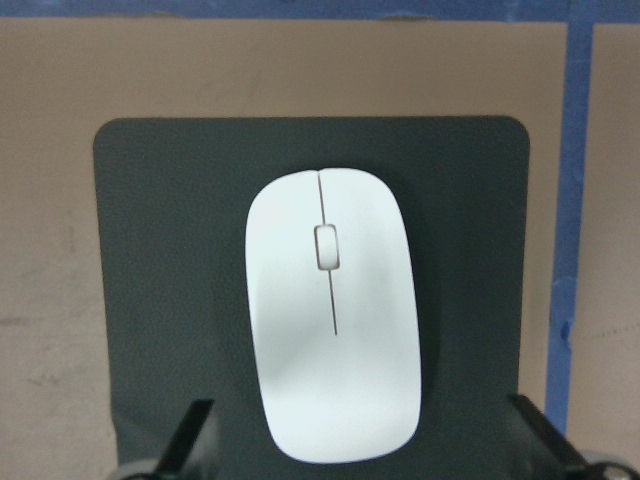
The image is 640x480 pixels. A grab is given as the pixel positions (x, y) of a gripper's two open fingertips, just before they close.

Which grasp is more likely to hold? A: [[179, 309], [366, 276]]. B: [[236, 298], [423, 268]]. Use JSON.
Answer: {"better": "B", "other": "finger_hits_object"}

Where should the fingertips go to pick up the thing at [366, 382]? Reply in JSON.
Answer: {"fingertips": [[228, 327], [437, 304]]}

